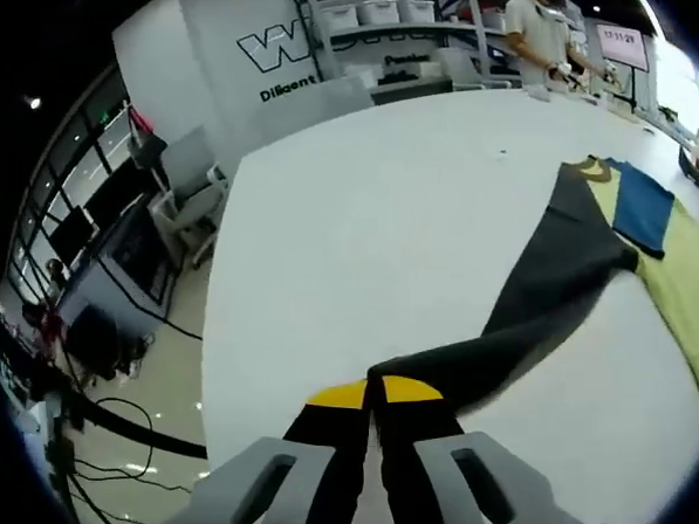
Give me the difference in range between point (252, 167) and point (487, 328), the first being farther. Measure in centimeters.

45.0 cm

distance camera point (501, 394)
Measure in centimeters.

11.9 cm

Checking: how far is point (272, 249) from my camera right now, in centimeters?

29.4 cm

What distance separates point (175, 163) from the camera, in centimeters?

148.1 cm

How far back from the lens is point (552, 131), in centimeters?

36.6 cm

